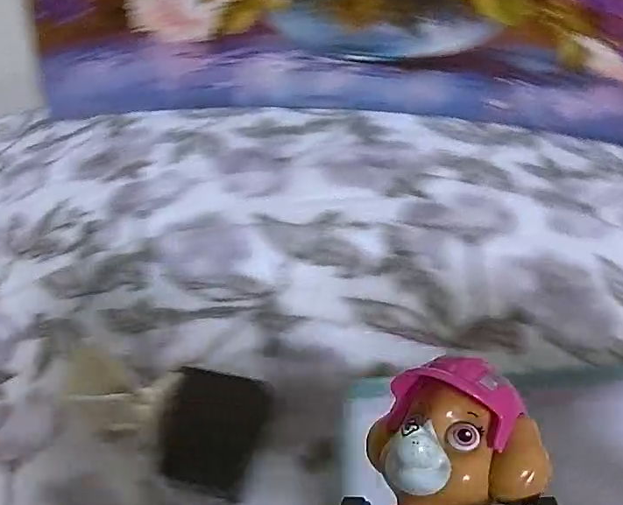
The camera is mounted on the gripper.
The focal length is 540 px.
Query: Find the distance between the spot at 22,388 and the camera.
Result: 27.6 centimetres
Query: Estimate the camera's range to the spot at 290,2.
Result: 37.7 centimetres
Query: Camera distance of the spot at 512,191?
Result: 34.5 centimetres
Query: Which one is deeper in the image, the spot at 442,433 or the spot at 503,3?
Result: the spot at 503,3
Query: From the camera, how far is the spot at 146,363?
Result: 27.5 centimetres
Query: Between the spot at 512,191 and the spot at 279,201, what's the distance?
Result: 15.4 centimetres
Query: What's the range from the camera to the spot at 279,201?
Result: 35.0 centimetres
